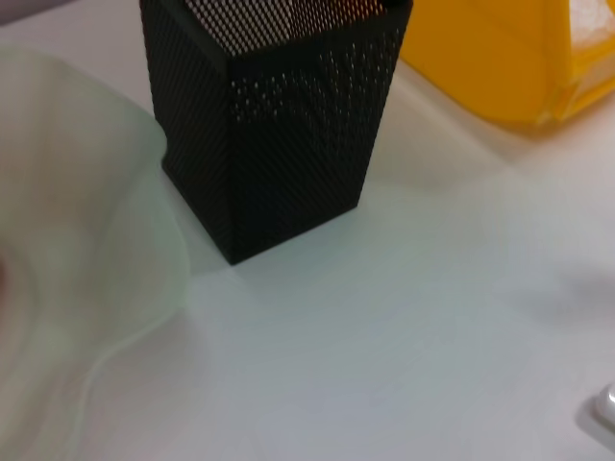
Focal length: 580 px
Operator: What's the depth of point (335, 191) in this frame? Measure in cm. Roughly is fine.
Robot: Point (335, 191) sits about 26cm away.
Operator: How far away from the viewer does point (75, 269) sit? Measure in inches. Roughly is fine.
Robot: Around 10in.
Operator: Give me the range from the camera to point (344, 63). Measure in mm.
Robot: Close to 198mm.
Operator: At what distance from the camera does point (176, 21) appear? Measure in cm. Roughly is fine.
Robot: The depth is 19cm.
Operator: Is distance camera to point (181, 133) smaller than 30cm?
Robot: yes
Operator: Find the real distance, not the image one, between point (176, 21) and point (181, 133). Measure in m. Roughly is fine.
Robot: Straight line: 0.05m.
